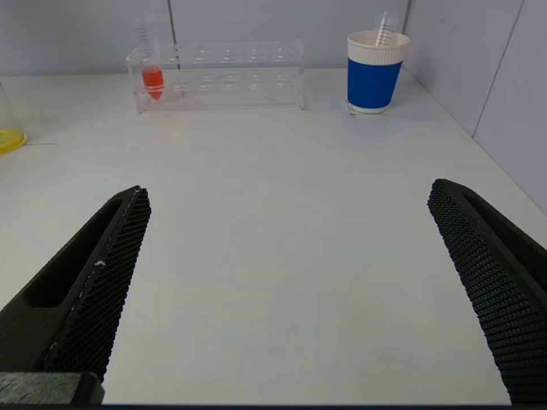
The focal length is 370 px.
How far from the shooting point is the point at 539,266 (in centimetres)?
8.8

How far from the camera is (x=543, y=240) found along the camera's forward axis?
1.033 feet

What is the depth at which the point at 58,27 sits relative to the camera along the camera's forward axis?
2.037 ft

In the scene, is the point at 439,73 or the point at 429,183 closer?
the point at 429,183

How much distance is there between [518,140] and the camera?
0.38 metres

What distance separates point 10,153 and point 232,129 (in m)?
0.27

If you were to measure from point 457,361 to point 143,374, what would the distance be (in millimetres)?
191

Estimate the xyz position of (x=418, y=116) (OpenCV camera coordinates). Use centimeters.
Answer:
(19.5, -11.9, 50.7)

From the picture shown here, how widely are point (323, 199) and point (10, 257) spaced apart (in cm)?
27.6

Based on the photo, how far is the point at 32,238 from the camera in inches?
12.33

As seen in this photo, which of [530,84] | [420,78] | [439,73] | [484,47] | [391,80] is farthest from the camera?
[420,78]

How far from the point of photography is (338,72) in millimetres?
649

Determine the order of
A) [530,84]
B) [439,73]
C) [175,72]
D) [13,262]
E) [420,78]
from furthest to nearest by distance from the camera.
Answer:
[175,72] > [420,78] > [439,73] > [530,84] > [13,262]

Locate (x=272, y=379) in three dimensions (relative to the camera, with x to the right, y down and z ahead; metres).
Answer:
(-0.001, 0.103, 0.217)

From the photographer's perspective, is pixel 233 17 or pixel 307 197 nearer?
pixel 307 197

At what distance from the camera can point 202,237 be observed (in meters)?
0.32

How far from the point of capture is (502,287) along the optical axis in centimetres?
8.7

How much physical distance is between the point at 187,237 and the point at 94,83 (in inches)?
17.73

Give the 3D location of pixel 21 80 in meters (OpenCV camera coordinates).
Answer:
(-0.450, -0.223, 0.644)

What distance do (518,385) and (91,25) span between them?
73.8cm

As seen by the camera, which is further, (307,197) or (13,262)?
(307,197)

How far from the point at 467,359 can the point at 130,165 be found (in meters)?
0.36

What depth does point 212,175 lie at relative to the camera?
0.39 metres
